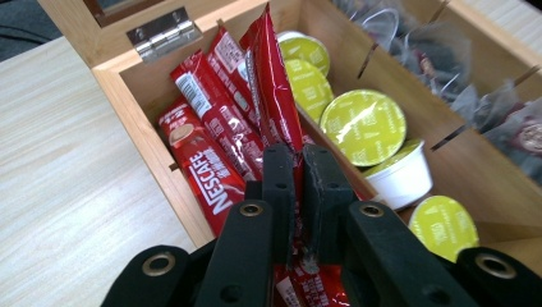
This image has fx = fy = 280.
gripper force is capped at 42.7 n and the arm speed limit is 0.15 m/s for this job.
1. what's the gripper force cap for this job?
the gripper force is capped at 42.7 n.
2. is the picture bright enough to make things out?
yes, it's well lit and the things in it are easy to make out.
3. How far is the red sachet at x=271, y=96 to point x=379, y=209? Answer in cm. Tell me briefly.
The straight-line distance between the red sachet at x=271, y=96 and point x=379, y=209 is 6.3 cm.
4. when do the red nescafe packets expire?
i can't tell the expiry date of the packets from this photo.
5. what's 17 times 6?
17 times 6 is 102.
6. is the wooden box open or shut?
it's open
